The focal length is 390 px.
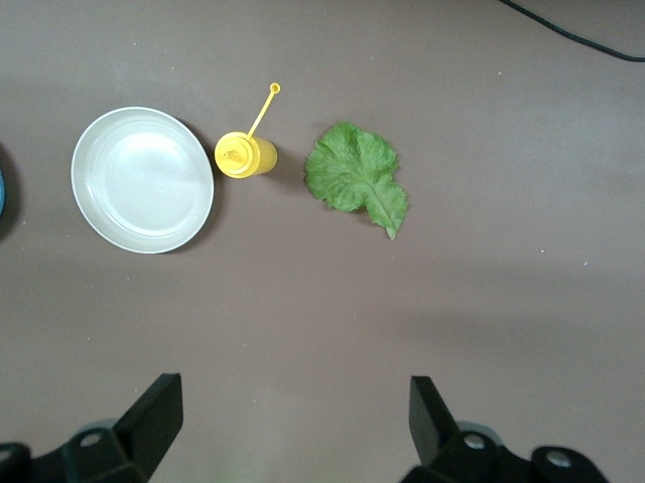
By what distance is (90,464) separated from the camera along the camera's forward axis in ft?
0.315

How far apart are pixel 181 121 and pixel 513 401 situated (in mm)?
642

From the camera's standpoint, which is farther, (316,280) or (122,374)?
(122,374)

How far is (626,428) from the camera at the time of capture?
23.53 inches

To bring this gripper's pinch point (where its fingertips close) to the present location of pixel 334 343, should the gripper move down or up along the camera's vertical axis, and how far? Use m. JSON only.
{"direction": "down", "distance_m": 0.092}

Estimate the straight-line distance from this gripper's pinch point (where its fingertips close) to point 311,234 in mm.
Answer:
401

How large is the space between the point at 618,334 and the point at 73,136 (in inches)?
32.94

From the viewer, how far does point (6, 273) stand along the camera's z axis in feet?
1.938

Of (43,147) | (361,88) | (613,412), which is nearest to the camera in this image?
(361,88)

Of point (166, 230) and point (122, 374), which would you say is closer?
point (166, 230)

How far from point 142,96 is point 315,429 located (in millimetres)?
560

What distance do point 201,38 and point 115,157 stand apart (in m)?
0.200

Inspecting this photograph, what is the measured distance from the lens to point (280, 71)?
51.5 cm

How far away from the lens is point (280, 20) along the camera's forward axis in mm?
501

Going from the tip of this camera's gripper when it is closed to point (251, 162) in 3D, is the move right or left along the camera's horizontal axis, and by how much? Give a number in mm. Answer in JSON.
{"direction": "left", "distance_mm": 64}

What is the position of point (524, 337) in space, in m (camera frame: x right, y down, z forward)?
(0.296, 0.140, 0.575)

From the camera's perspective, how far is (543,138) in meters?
0.517

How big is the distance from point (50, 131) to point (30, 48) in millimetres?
108

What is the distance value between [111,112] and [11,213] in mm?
221

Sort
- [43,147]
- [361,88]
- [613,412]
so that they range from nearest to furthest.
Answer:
[361,88], [43,147], [613,412]

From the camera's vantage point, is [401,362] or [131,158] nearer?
[131,158]

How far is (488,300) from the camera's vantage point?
566 millimetres

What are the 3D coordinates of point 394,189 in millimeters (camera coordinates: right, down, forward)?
(94, -73, 531)

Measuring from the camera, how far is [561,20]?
486 mm

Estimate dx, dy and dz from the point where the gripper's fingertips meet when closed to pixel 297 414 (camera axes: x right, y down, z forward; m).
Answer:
(-0.033, 0.213, 0.454)

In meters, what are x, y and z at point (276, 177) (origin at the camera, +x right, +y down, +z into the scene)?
(-0.067, -0.091, 0.544)

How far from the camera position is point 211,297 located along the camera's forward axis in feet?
1.915
